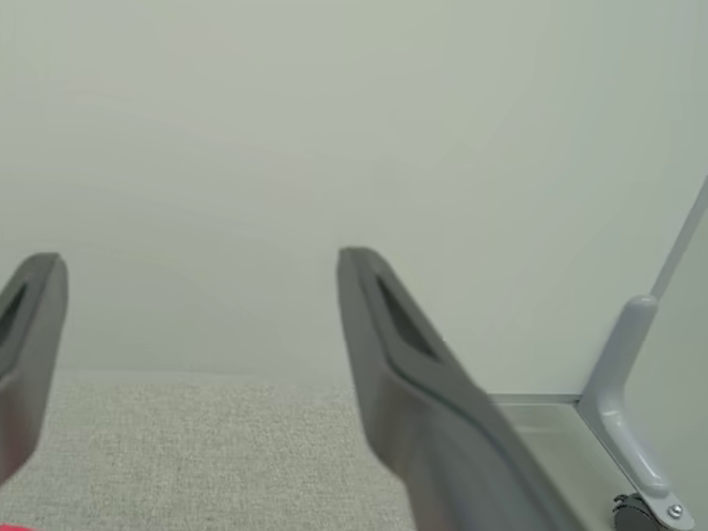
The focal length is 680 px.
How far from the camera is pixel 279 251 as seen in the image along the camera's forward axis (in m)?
0.758

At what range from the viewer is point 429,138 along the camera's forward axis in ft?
2.414

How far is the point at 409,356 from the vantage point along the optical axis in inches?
3.52

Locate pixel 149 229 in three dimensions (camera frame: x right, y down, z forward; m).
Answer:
(-0.214, -0.037, 0.700)

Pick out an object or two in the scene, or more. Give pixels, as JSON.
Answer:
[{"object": "small black wheel", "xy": [630, 519]}]

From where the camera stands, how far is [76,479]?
345mm

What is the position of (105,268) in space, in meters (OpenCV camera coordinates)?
(-0.267, 0.005, 0.710)

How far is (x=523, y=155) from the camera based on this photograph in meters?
0.779

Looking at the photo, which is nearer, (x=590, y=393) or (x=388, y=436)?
(x=388, y=436)

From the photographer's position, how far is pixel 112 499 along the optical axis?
34.1 centimetres

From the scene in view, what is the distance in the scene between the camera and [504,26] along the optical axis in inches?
27.33

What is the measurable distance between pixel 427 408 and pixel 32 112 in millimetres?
623

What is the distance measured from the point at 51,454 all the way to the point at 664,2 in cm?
69.6

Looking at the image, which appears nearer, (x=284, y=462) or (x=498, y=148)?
(x=284, y=462)

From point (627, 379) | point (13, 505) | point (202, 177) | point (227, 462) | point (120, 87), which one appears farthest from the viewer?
point (627, 379)

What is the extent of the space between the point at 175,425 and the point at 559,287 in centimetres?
59.6

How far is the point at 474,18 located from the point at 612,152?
0.231 meters

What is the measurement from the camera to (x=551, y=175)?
80.2 centimetres
